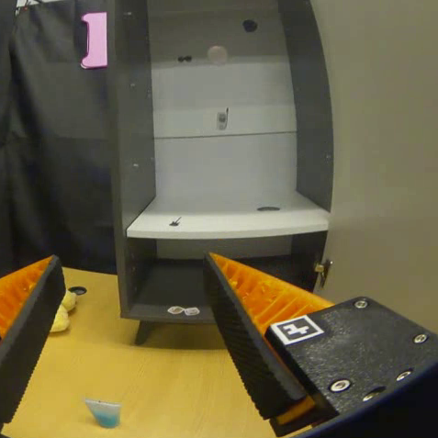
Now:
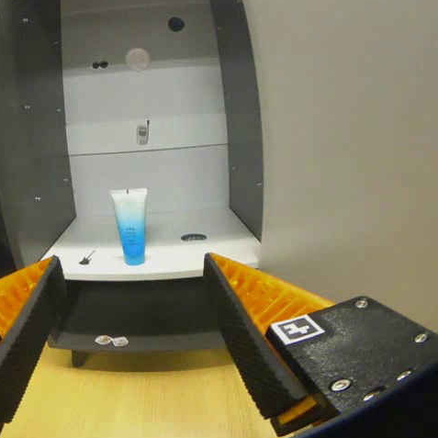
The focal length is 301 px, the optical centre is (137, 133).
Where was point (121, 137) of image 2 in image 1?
[203, 123]
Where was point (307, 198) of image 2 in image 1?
[367, 151]
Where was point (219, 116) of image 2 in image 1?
[289, 106]
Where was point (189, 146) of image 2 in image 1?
[263, 132]
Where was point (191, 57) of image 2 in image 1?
[264, 54]
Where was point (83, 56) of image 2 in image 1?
[169, 51]
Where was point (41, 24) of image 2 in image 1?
[137, 20]
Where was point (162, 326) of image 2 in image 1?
hidden
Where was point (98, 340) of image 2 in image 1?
[170, 310]
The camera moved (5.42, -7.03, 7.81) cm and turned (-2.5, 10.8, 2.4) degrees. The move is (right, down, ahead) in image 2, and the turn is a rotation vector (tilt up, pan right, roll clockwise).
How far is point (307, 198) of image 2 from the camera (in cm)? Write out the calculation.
Same point in image 1: (367, 151)
Lens distortion: too large to triangulate
Estimated depth ≈ 24.9 cm
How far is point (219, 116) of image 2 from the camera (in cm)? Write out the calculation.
Same point in image 1: (289, 106)
Lens distortion: too large to triangulate
Estimated depth ≈ 61.5 cm
